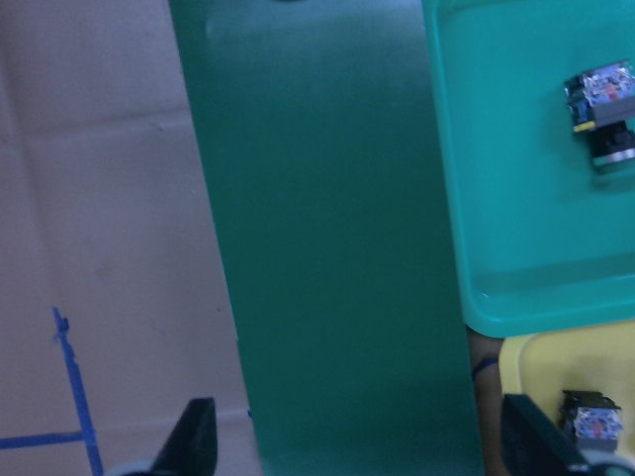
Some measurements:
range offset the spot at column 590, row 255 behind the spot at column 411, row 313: 58 mm.
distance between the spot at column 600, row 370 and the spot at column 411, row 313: 194 mm.
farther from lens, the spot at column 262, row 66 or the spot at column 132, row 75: The spot at column 132, row 75.
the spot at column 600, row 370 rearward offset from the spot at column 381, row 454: 61 mm.
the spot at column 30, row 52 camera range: 354 mm.
